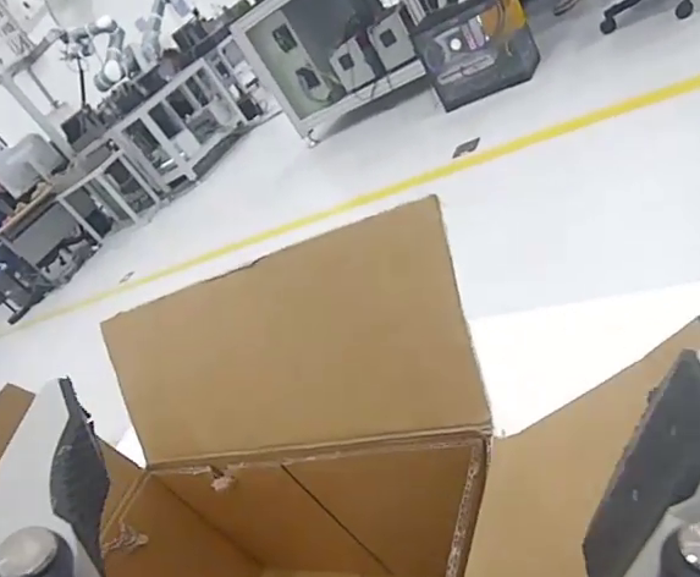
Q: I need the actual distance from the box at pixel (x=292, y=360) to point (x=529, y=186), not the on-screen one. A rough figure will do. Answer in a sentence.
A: My estimate is 1.9 m.
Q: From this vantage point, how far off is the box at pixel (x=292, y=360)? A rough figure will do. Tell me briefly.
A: Close to 0.3 m.
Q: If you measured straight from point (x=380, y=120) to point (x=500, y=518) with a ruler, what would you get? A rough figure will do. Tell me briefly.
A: Looks like 3.4 m.
